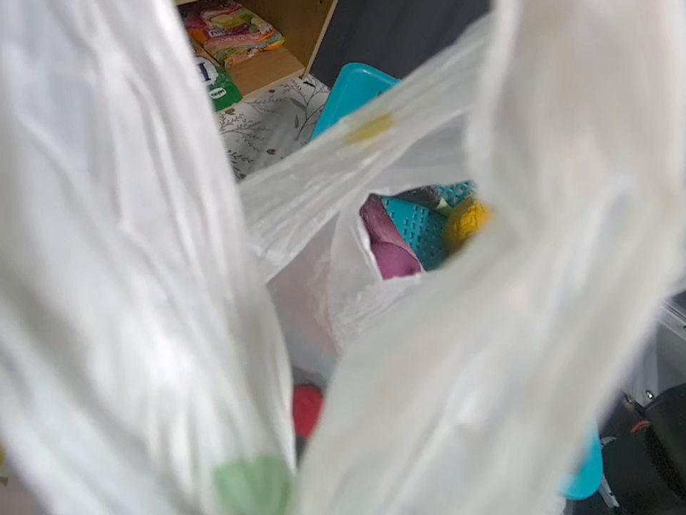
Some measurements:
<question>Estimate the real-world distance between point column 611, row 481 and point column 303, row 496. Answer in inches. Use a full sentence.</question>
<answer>The real-world distance between point column 611, row 481 and point column 303, row 496 is approximately 18.9 in.</answer>
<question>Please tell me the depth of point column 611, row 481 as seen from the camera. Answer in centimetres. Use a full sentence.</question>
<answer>The distance from the camera to point column 611, row 481 is 47.6 cm.</answer>
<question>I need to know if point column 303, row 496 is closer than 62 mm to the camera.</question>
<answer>No</answer>
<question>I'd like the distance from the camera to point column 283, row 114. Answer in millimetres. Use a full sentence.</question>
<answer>Measured from the camera, point column 283, row 114 is 594 mm away.</answer>
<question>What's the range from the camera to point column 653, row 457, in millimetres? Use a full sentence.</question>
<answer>Along the camera's viewing axis, point column 653, row 457 is 444 mm out.</answer>
